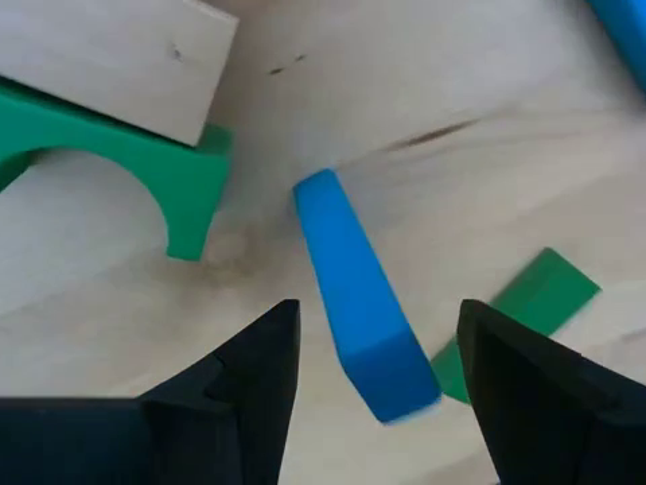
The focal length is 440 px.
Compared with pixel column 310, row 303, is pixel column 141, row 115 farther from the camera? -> no
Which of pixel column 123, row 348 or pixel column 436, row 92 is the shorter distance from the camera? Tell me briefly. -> Pixel column 436, row 92, I think.
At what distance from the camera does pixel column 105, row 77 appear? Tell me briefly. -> Approximately 9.0cm.
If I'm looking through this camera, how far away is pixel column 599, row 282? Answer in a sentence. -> That's 18.6cm.
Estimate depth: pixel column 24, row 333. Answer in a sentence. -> That's 15.4cm.
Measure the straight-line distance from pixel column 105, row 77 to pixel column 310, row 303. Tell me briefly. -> Somewhere around 10.4cm.
